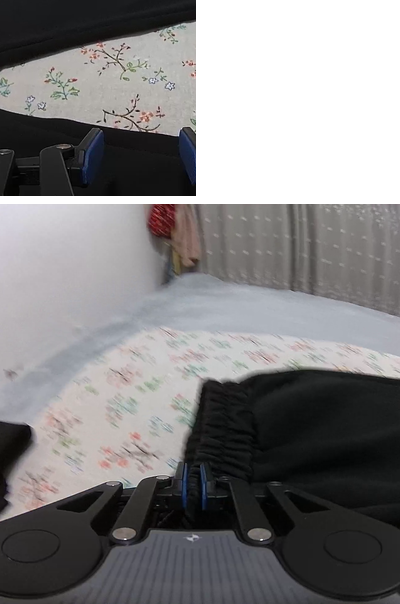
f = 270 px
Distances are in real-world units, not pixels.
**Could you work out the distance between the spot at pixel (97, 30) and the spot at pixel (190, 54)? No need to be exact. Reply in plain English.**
A string stretched from the spot at pixel (97, 30) to the spot at pixel (190, 54) would measure 4in.

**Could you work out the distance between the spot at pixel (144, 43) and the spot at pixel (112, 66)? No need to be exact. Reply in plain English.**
A string stretched from the spot at pixel (144, 43) to the spot at pixel (112, 66) would measure 2in.

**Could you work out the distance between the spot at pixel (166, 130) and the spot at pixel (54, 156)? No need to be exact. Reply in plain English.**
A string stretched from the spot at pixel (166, 130) to the spot at pixel (54, 156) would measure 5in.

